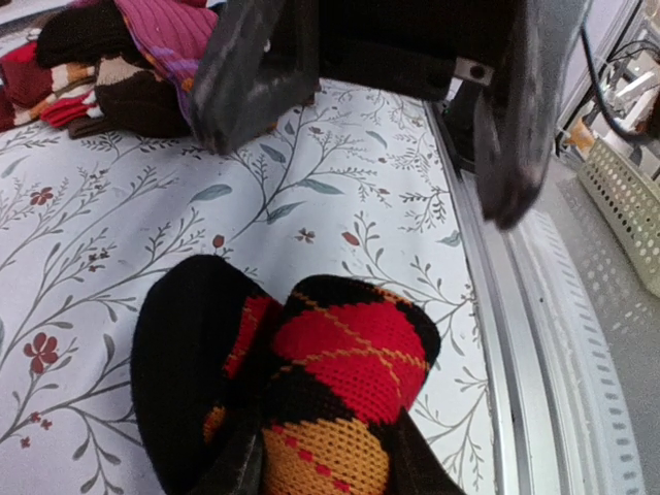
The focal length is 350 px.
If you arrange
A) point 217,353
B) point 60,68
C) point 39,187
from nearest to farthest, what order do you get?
point 217,353 < point 39,187 < point 60,68

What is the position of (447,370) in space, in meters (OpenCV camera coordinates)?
(0.055, 0.058, 0.147)

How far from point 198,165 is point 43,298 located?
0.12 metres

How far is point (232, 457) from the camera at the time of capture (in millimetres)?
62

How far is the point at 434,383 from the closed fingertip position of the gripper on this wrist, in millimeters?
67

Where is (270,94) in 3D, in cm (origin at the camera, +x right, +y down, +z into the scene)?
(-1.5, -4.1, 9.0)

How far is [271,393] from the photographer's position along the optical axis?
0.08 meters

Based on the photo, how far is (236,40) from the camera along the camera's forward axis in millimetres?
63

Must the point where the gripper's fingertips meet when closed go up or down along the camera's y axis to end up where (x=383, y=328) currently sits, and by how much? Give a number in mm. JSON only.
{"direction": "up", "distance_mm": 29}

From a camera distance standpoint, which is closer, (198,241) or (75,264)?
(75,264)

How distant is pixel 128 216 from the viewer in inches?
5.92

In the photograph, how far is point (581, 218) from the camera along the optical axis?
349 mm

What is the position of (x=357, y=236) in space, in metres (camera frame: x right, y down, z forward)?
(0.017, -0.003, 0.192)

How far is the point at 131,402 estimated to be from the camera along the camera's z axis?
0.319 ft

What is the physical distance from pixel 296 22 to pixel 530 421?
19.6 cm

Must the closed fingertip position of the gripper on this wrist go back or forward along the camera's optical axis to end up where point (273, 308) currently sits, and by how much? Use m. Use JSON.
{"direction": "forward", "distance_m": 0.026}

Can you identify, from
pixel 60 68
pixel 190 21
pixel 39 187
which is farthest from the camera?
pixel 190 21

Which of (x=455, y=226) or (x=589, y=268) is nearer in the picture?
(x=455, y=226)

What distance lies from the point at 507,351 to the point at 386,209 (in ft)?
0.37

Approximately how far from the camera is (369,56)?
0.387ft

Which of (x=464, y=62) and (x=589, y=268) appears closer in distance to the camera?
(x=464, y=62)

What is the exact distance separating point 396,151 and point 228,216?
17.2 centimetres

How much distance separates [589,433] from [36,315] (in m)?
0.27

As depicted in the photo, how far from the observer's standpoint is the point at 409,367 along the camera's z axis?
87 mm

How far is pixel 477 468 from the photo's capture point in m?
0.12

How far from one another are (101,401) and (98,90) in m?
0.17

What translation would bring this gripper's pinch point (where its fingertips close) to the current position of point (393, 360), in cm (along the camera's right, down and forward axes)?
(1.7, -2.2, -0.9)
